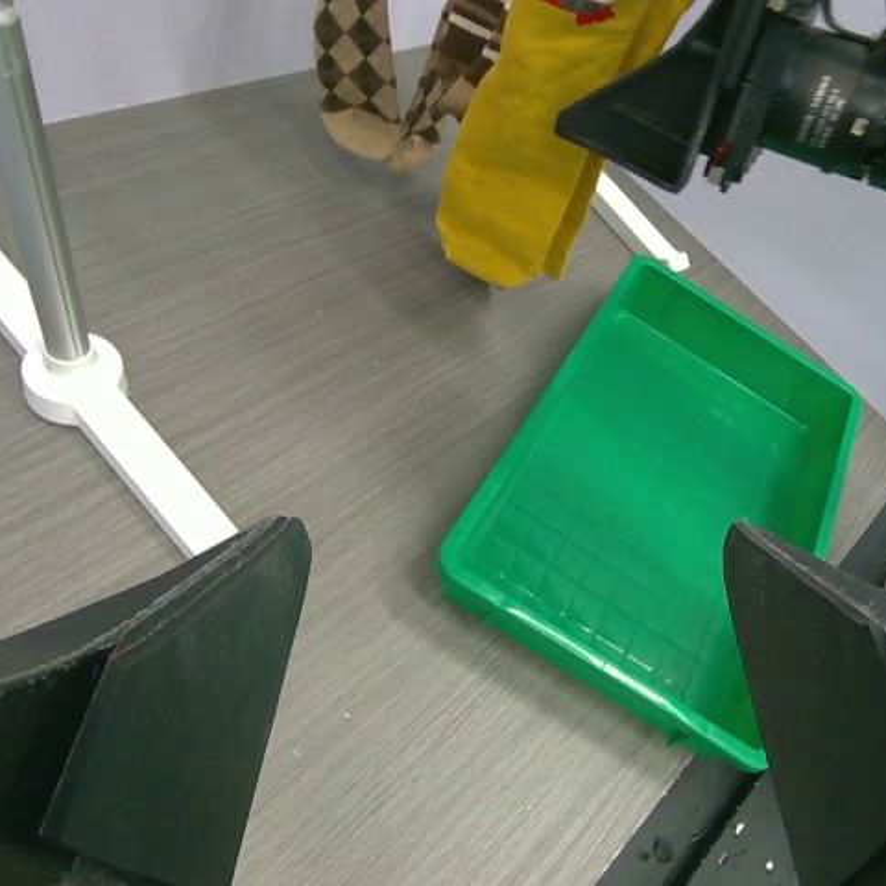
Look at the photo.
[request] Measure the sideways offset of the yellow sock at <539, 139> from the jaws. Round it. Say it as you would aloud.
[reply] right one centimetre
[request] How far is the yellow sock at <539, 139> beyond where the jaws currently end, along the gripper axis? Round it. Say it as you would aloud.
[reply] thirty-two centimetres
